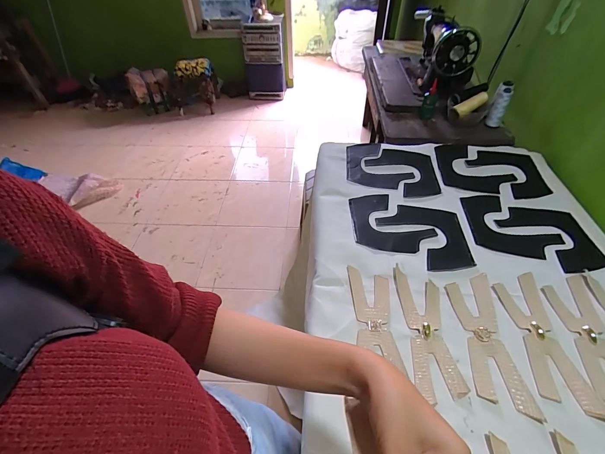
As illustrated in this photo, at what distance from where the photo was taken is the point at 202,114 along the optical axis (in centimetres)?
246.1

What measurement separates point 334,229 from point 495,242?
1.095 feet

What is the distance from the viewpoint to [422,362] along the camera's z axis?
0.480 m

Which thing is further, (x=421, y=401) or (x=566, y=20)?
(x=566, y=20)

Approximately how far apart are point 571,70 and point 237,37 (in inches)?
88.43

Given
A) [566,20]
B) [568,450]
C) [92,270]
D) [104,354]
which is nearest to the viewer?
[104,354]

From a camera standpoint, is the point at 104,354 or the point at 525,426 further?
the point at 525,426

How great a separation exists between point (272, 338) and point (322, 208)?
455 mm

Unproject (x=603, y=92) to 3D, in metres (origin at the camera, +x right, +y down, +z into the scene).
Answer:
(0.661, -0.296, 0.668)

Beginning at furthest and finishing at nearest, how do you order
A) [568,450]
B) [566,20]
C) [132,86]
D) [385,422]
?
[132,86]
[566,20]
[568,450]
[385,422]

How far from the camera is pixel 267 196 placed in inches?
74.44

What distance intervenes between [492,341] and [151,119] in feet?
8.969

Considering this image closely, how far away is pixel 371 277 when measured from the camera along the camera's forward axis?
58.4 centimetres

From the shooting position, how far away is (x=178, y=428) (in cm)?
16.8

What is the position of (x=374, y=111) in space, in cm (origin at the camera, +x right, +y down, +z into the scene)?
(27.1, -43.7, 115.5)

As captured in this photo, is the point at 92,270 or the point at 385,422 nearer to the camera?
the point at 92,270

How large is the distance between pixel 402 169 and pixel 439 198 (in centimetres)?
12.9

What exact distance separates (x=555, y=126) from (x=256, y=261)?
3.947ft

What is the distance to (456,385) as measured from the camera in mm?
453

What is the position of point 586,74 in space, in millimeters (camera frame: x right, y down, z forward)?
(660, -355, 707)

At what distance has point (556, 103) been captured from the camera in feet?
2.630

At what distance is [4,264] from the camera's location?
14.8cm

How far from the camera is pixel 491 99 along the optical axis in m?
0.913
